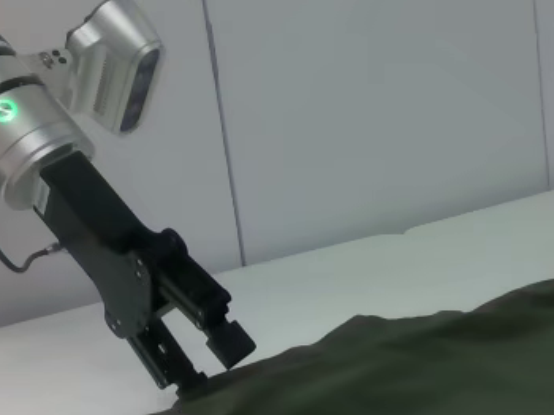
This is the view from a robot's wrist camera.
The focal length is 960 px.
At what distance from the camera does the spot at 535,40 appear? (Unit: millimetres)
1066 mm.

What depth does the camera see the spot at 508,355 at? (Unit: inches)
21.7 in.

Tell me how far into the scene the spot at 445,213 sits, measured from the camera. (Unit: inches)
40.7 in.

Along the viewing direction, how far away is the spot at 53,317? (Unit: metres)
0.833 m.

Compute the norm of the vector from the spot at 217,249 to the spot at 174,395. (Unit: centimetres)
34.1 cm.

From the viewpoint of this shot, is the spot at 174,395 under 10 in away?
No.

